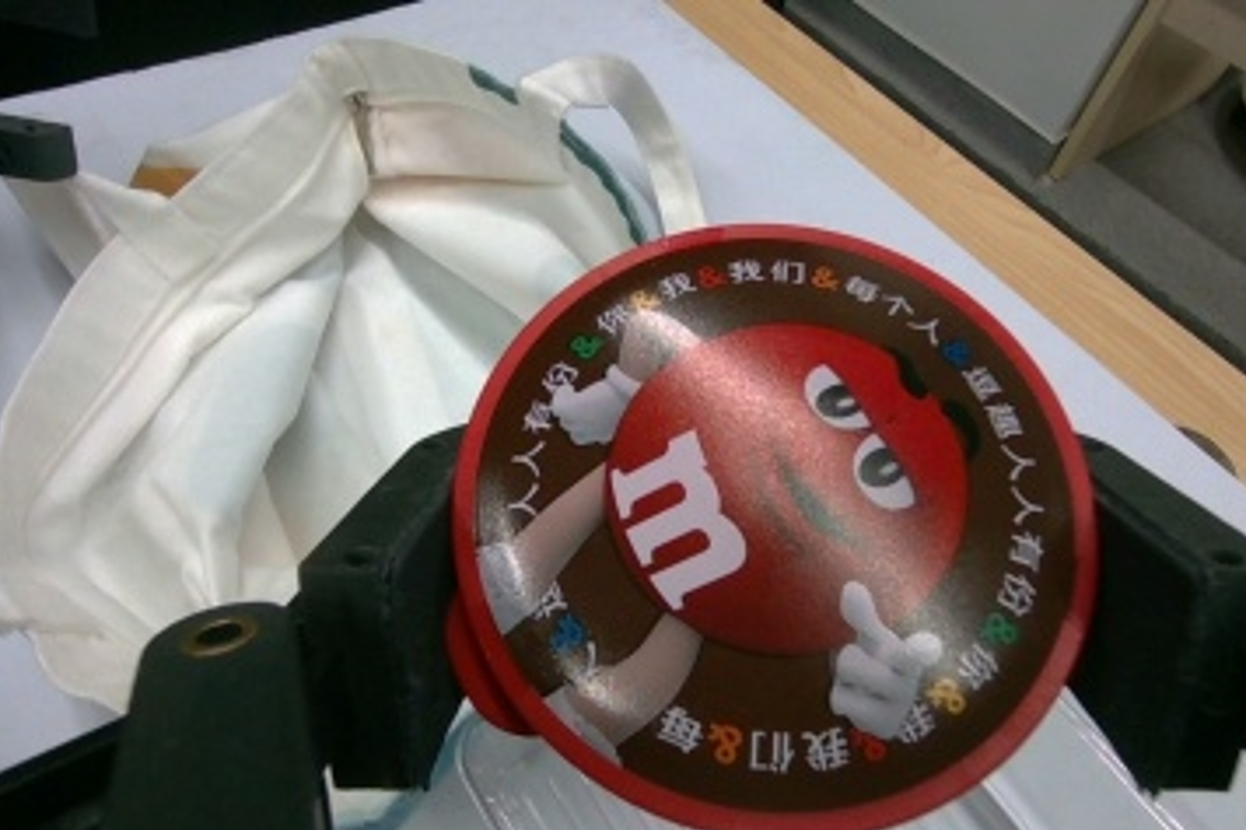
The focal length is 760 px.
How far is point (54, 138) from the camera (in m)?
0.27
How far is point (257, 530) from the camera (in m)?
0.27
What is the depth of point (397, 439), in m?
0.34
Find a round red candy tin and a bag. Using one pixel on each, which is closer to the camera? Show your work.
Round red candy tin: at (775, 492), depth ≈ 8.1 cm
Bag: at (327, 253), depth ≈ 36.7 cm
Compare the depths: 8.1 < 36.7
Closer to the camera: round red candy tin
